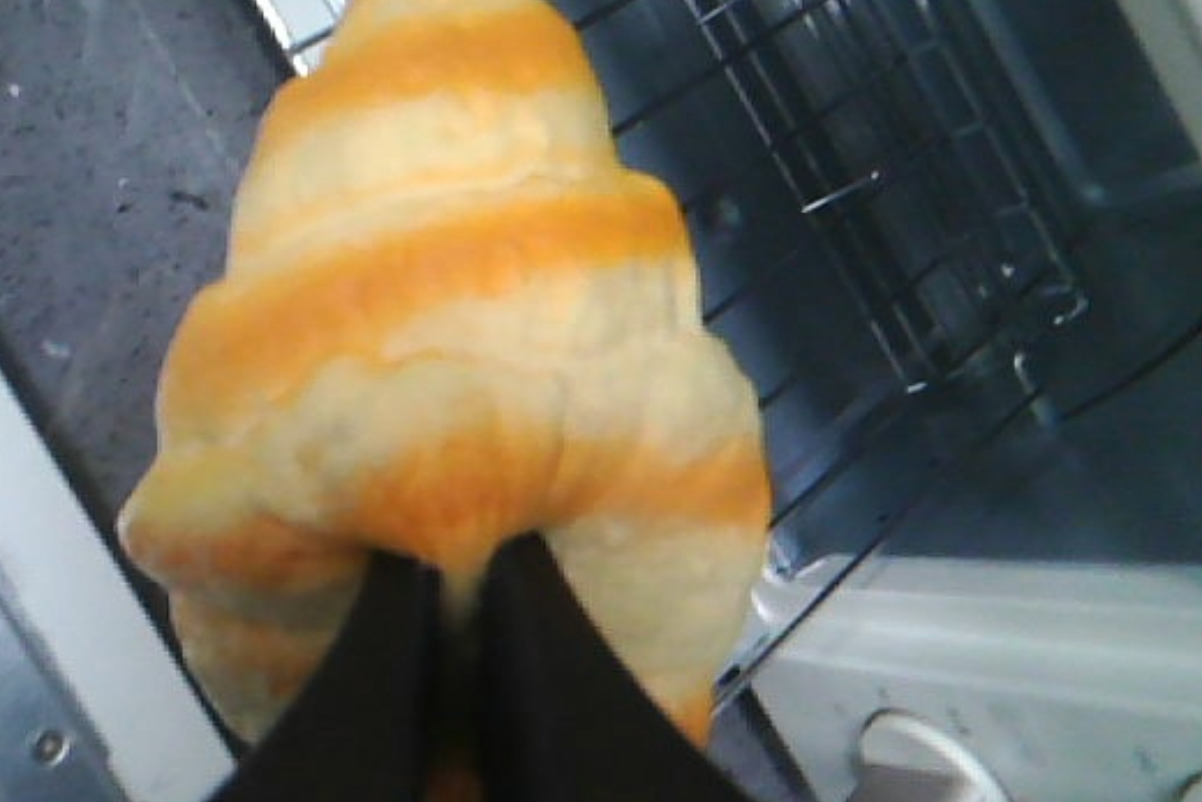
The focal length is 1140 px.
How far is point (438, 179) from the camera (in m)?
0.125
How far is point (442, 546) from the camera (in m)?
0.108
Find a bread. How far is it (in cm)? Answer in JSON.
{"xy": [447, 354], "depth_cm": 11.5}
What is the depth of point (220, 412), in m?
0.123
